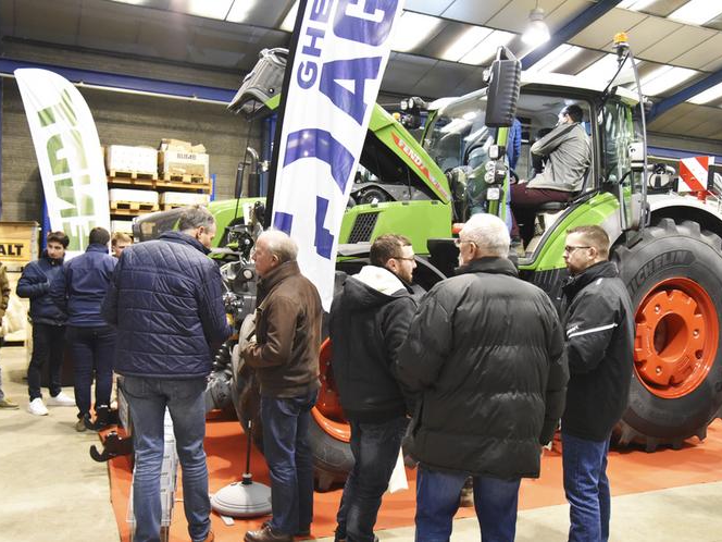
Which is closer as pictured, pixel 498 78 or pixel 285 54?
pixel 498 78

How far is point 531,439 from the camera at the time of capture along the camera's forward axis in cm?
231

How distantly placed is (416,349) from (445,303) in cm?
19

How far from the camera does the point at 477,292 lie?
7.47ft

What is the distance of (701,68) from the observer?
1321cm

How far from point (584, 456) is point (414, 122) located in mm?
3543

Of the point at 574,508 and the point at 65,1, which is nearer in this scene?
the point at 574,508

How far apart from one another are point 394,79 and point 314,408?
10126mm

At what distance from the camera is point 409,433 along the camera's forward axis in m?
2.52

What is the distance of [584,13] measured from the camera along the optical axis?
35.6ft

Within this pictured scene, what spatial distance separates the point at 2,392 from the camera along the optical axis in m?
5.97

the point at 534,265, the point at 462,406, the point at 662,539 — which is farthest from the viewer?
the point at 534,265

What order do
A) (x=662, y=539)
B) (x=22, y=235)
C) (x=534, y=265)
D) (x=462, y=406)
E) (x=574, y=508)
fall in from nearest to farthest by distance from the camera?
(x=462, y=406)
(x=574, y=508)
(x=662, y=539)
(x=534, y=265)
(x=22, y=235)

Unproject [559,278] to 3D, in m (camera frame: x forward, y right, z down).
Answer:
(4.72, 1.43, 0.05)

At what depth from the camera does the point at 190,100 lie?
37.5 ft

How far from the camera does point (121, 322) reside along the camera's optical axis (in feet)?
9.67

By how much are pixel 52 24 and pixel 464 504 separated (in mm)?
10094

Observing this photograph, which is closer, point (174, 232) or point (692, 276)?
point (174, 232)

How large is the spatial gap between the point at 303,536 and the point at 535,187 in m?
3.06

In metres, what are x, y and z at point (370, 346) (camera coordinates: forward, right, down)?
(2.85, 0.04, 0.33)

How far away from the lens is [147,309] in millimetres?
2894

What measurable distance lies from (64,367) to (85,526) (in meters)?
3.33

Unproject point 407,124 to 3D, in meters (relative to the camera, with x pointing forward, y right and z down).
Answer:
(5.68, 0.40, -1.28)
